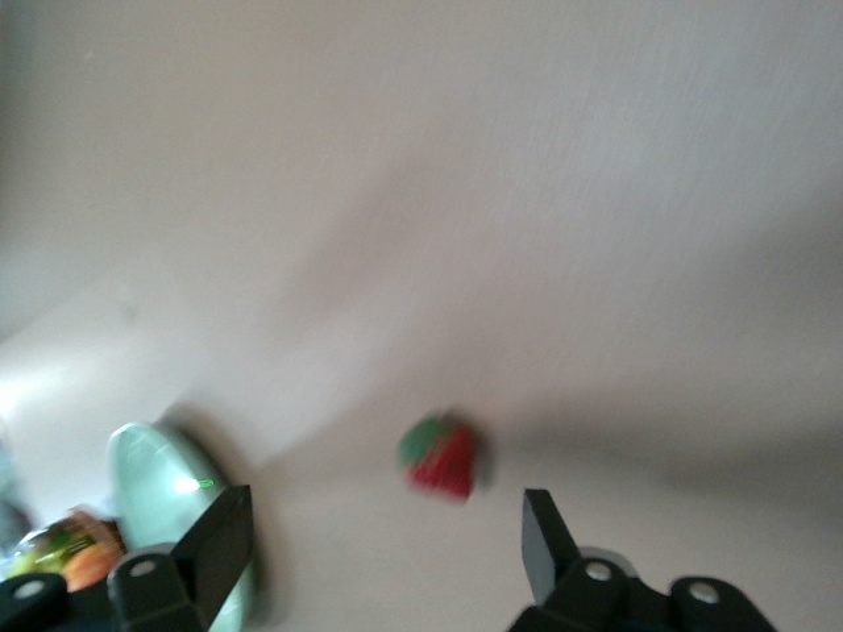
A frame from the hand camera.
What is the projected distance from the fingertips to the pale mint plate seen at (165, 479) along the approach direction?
Approx. 27.6 cm.
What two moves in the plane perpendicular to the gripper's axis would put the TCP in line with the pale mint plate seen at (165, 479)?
It's 21.7 cm left and 11.7 cm down.
